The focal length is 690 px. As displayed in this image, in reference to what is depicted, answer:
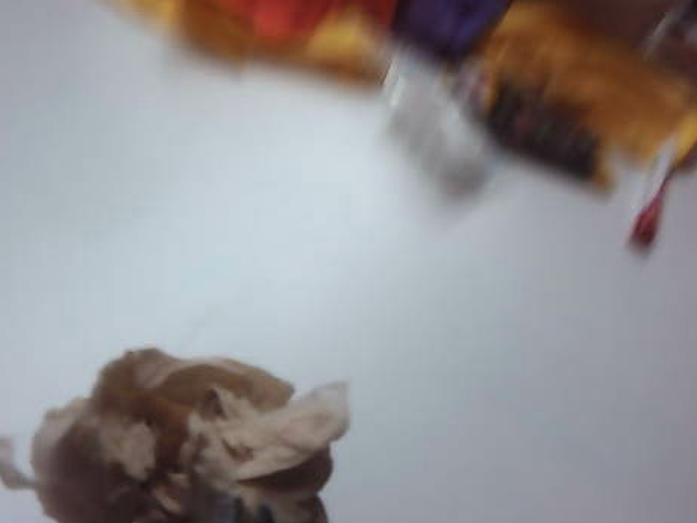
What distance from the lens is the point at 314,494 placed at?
0.107 metres

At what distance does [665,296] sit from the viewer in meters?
0.503

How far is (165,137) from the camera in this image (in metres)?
0.428

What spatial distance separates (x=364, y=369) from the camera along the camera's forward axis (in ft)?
1.200

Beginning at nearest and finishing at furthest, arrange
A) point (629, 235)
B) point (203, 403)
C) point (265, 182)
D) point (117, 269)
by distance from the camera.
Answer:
1. point (203, 403)
2. point (117, 269)
3. point (265, 182)
4. point (629, 235)

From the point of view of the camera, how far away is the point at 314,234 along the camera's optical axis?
0.419 metres

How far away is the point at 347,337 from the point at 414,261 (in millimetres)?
84

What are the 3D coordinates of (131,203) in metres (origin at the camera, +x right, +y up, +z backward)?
(-0.122, 0.032, -0.381)

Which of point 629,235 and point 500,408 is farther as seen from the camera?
point 629,235

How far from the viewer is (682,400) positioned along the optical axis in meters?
0.435

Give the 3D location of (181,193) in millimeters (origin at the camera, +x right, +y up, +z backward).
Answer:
(-99, 40, -401)

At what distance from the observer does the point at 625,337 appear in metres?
0.457

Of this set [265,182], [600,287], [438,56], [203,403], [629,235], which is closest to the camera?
[203,403]

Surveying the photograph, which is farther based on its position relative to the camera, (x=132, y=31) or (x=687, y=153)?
(x=687, y=153)

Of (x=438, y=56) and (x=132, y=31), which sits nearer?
(x=132, y=31)

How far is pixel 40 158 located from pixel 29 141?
14mm

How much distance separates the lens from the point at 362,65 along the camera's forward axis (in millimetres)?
543

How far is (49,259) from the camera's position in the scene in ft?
1.111

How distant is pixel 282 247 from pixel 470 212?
0.155 metres

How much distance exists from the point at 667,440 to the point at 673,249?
19.2 centimetres

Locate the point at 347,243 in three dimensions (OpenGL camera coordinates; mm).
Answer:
(-1, 11, -424)

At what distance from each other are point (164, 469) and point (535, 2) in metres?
0.609

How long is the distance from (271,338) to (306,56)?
26.5 cm
